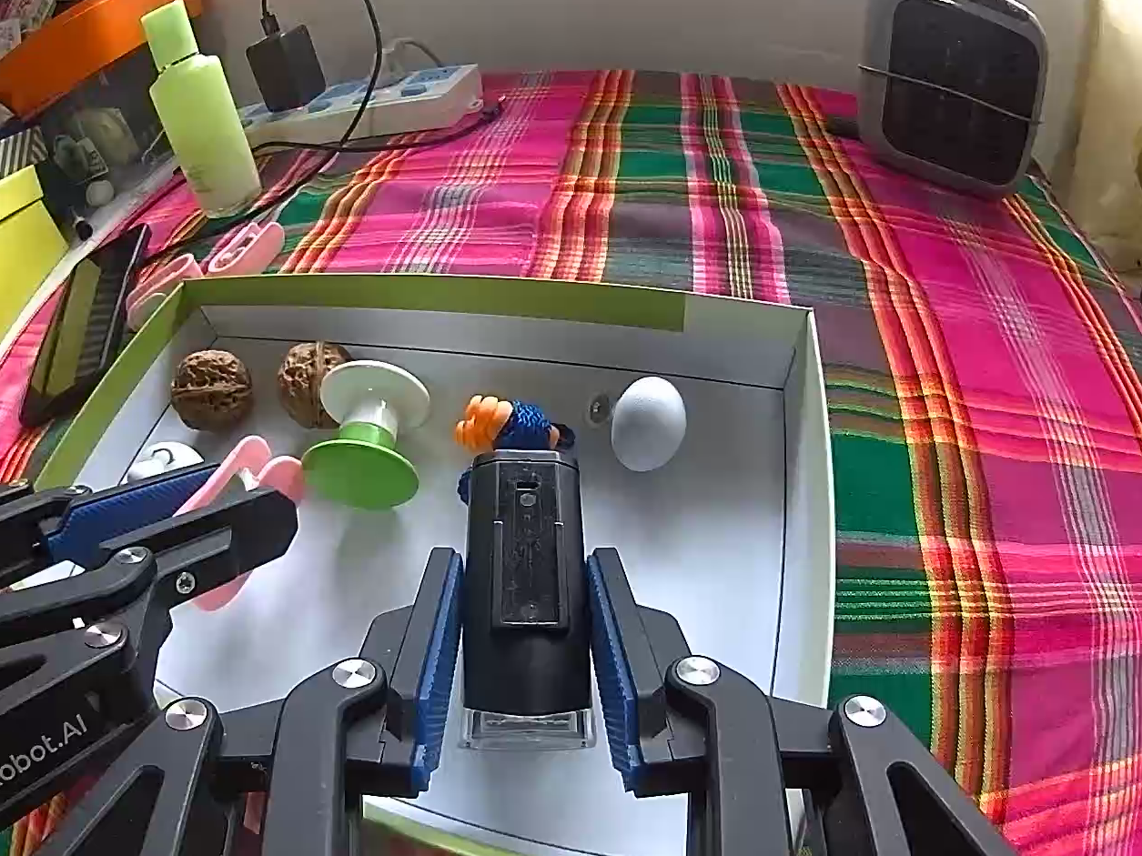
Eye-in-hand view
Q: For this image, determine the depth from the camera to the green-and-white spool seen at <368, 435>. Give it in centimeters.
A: The camera is 14.7 cm from the green-and-white spool seen at <368, 435>.
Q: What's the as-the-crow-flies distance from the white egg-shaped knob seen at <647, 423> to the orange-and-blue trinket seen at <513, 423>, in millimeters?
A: About 36 mm.
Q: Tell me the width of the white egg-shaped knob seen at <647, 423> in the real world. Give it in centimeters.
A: Approximately 2.0 cm.
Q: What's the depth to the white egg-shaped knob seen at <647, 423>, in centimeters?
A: The depth is 14.3 cm.
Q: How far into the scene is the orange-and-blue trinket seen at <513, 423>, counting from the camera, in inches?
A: Close to 5.9 in.
